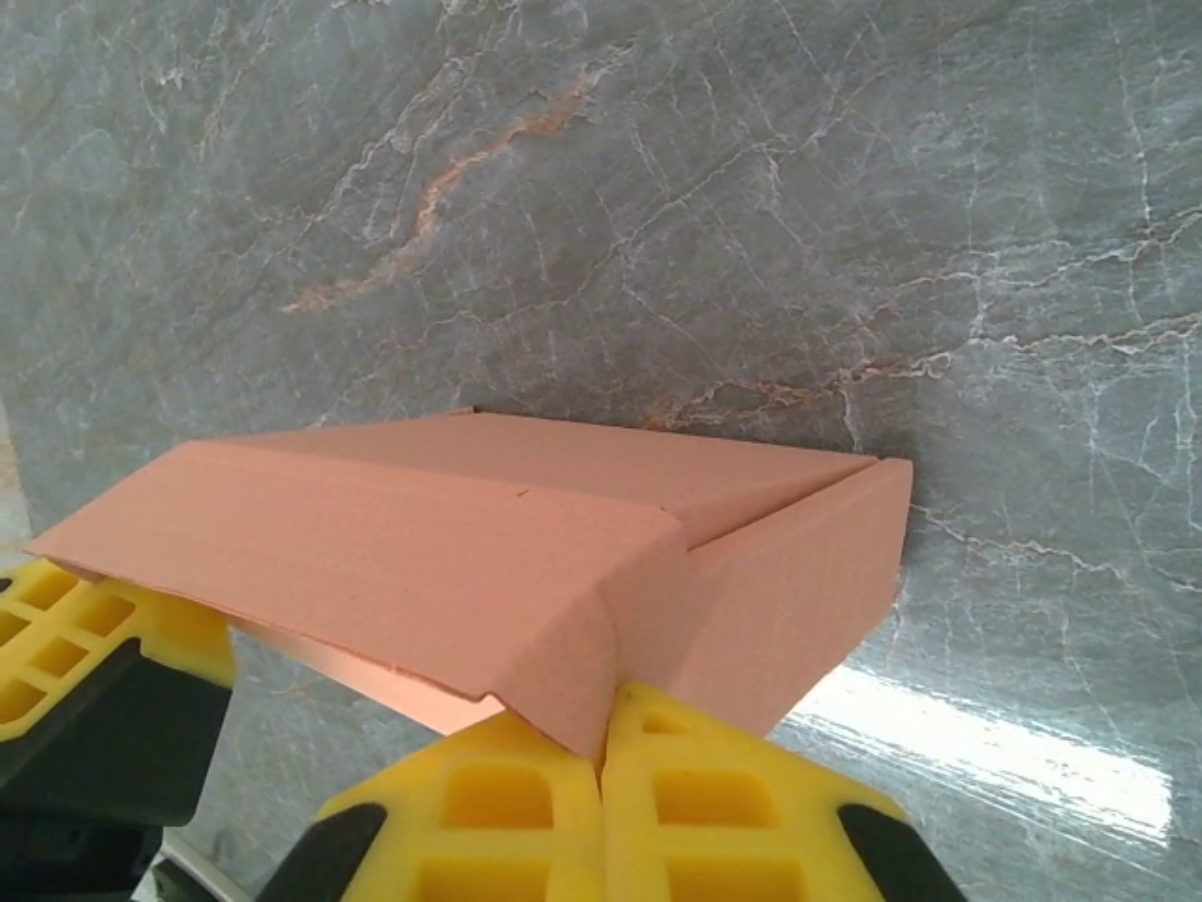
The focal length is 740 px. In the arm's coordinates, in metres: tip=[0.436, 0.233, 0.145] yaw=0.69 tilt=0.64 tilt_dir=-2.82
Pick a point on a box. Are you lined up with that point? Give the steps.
Box: pixel (468, 545)
Where the gripper would land if it went straight down: (692, 652)
Error right in the image: about -0.018 m
Error up in the image: about 0.022 m
Image right, in the arm's axes = (cos(yaw), sin(yaw)) = (cos(0.69), sin(0.69)) = (0.771, 0.637)
Image up, in the arm's axes = (-sin(yaw), cos(yaw)) = (-0.637, 0.771)
Move = error right * image right + error up * image up = -0.018 * (0.771, 0.637) + 0.022 * (-0.637, 0.771) = (-0.028, 0.005) m
Goal = tip + move = (0.436, 0.233) + (-0.028, 0.005) = (0.408, 0.238) m
Length of the move = sqrt((-0.028)^2 + 0.005^2) = 0.028 m
Lined up (within 0.02 m)? 0.028 >= 0.02, so no
